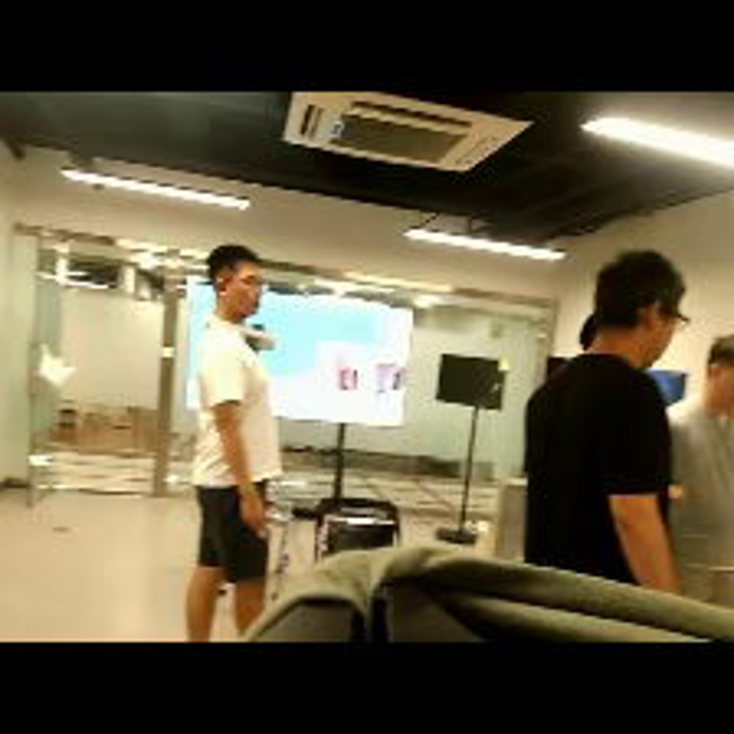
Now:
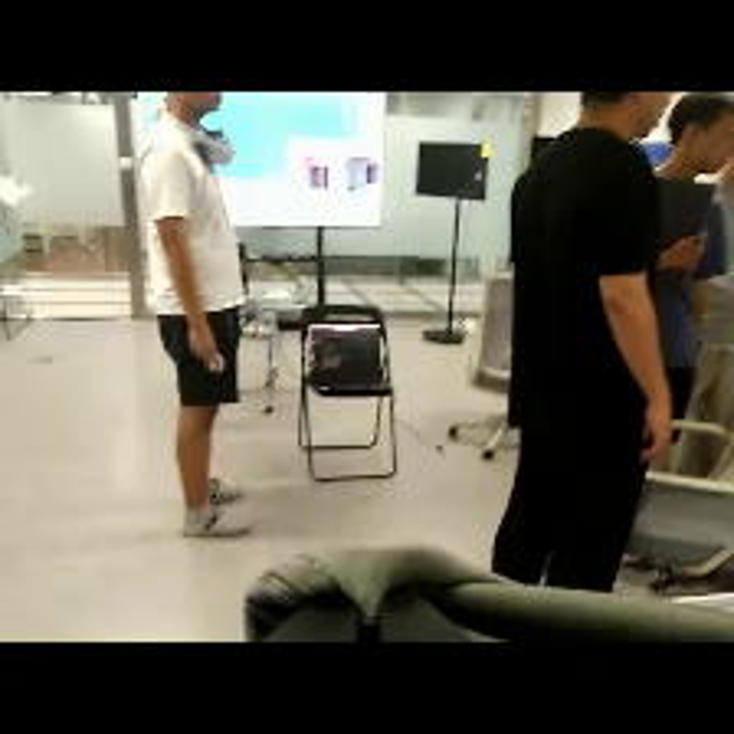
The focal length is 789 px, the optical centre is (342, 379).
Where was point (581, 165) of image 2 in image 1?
[599, 384]
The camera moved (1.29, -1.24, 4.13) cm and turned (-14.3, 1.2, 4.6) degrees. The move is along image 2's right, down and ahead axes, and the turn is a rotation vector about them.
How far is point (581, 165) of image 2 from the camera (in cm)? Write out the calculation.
Same point in image 1: (599, 384)
Lens distortion: small
Corrected for the turn = (599, 384) rotated by (14.3, -1.2, -4.6) degrees = (581, 163)
Shift in y = 163 - 165 = -2 px, too small to triangulate
Depth ~ 116.5 cm
